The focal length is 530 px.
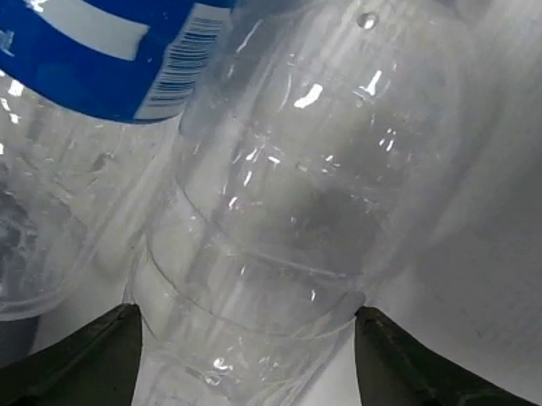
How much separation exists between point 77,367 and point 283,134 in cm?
8.9

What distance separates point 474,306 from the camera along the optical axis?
16.8 centimetres

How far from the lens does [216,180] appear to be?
0.17 m

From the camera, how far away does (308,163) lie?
16.0 cm

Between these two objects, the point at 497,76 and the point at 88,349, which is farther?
the point at 497,76

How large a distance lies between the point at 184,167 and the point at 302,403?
109mm

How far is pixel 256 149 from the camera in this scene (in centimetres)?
16.3

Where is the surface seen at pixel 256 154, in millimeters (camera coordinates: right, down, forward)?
(-4, -14, 163)

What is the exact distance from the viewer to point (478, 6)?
0.14 metres

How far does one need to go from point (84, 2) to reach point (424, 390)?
0.10m

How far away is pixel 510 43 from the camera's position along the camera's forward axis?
0.456 feet

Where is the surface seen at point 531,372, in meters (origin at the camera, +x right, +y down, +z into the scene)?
(0.085, 0.056, 0.169)

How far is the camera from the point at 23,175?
0.570 feet

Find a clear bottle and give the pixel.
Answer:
[292, 196]

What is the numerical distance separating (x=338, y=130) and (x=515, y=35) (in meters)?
0.05

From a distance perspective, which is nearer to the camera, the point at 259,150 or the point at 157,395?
the point at 259,150

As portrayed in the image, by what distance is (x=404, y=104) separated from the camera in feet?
0.49
